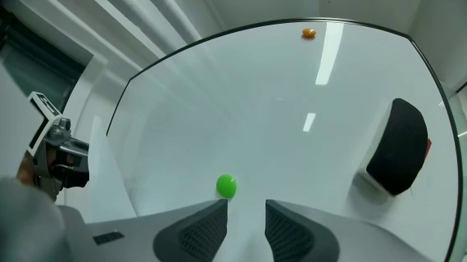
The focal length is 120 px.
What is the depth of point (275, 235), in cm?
8.5
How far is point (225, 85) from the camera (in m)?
0.221
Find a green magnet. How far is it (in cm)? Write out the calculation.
Pixel: (225, 186)
Edges: (216, 186), (237, 186)
Apparent size = 237 - 216 = 21 px
Physical size ≈ 2.8 cm
Depth = focal length · physical size / apparent size = 120 · 2.8 / 21 = 16.0 cm
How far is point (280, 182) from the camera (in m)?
0.141
